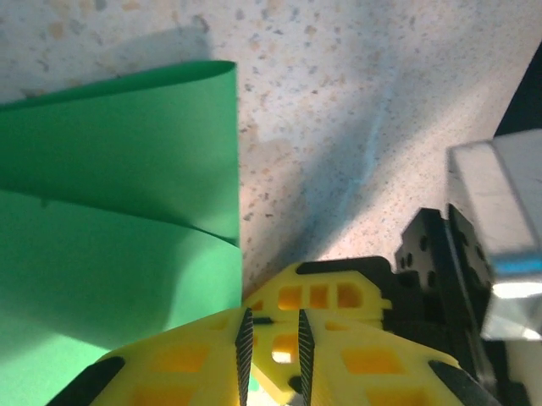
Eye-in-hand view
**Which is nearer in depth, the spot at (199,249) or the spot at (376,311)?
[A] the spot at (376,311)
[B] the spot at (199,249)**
B

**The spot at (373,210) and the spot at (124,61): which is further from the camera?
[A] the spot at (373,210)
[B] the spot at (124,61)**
A

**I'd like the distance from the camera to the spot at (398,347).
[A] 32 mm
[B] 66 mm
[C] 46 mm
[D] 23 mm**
B

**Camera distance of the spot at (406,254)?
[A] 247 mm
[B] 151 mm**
B

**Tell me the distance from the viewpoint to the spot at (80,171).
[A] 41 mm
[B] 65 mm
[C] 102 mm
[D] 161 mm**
B

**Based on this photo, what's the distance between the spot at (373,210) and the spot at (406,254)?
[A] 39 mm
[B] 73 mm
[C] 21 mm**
B

